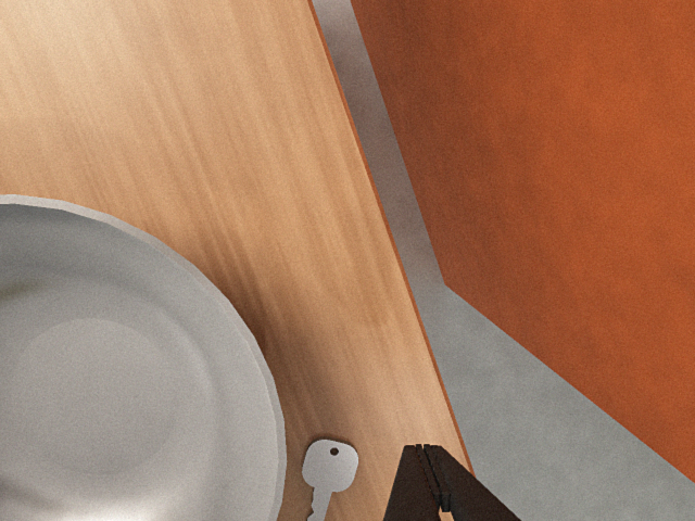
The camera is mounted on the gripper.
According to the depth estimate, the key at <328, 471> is 21.6 cm from the camera.
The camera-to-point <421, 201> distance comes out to 107.9 cm.
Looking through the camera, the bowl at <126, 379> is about 20.7 cm away.
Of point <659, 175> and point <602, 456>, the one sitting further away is point <602, 456>.
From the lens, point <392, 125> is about 110.7 cm away.
